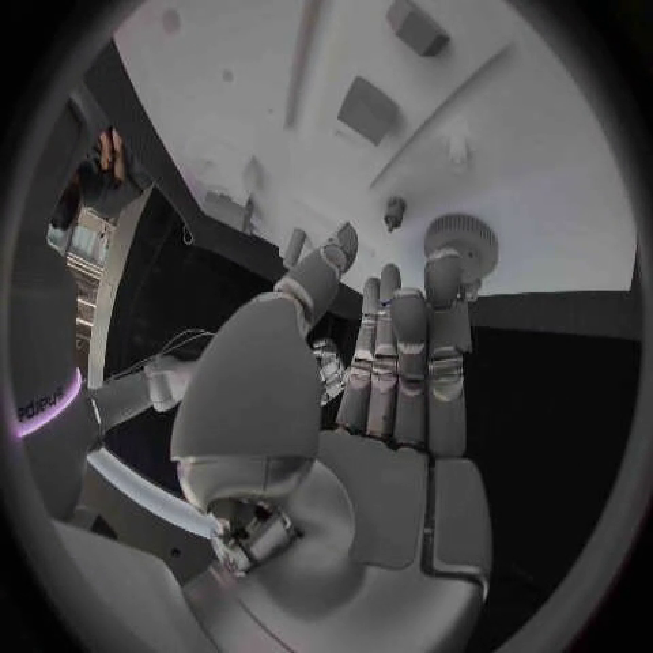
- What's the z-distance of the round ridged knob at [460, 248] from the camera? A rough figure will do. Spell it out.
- eleven centimetres
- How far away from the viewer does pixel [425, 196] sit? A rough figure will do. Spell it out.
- ten centimetres
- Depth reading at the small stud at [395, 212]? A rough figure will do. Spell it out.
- twelve centimetres
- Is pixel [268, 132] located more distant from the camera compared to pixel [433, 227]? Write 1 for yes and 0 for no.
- 0
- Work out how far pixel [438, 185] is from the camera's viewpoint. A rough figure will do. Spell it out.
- nine centimetres
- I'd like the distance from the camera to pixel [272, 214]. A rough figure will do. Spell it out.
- twenty-one centimetres
